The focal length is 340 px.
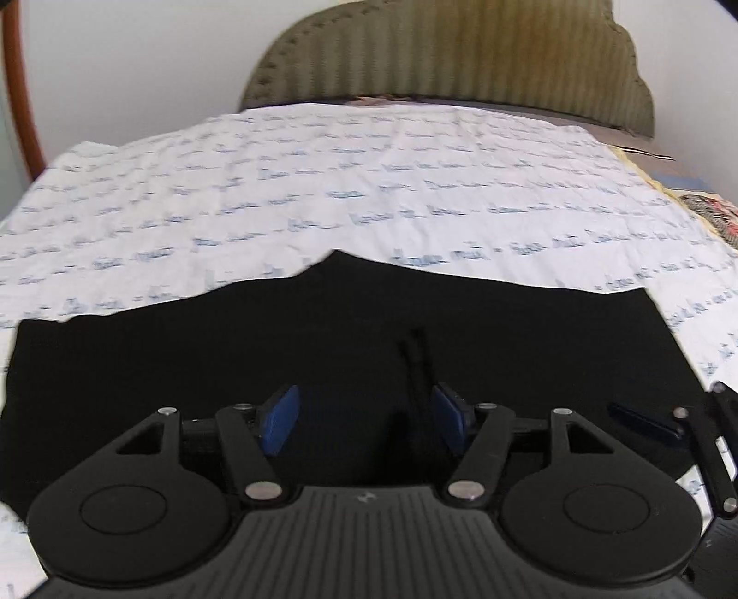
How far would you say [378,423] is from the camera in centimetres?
18.0

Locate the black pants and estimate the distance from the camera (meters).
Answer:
(323, 337), 0.218 meters

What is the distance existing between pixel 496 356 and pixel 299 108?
0.622 meters

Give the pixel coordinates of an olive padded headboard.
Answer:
(438,51)

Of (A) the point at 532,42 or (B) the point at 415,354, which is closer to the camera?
(B) the point at 415,354

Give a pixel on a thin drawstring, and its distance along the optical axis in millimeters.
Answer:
[418, 360], 208 millimeters

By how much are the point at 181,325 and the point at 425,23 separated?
1.101 m

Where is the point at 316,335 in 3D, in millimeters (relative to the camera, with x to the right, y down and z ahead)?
(-32, 17, 218)

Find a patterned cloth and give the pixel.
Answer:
[711, 212]

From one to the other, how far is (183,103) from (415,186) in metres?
0.877

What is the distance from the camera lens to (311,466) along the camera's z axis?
162 mm

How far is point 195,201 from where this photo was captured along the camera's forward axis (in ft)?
1.167

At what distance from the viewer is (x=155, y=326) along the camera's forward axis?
21.6 centimetres

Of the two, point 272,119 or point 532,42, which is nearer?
point 272,119

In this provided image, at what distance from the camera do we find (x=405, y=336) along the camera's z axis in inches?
8.69

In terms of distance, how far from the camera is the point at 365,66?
854mm

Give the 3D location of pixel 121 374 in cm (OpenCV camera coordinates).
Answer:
(-16.5, 4.5, 18.7)

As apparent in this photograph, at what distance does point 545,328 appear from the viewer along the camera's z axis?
0.740 feet

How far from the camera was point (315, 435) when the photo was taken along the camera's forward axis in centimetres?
17.5

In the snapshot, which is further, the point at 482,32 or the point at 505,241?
the point at 482,32

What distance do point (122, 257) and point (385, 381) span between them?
28.7 centimetres
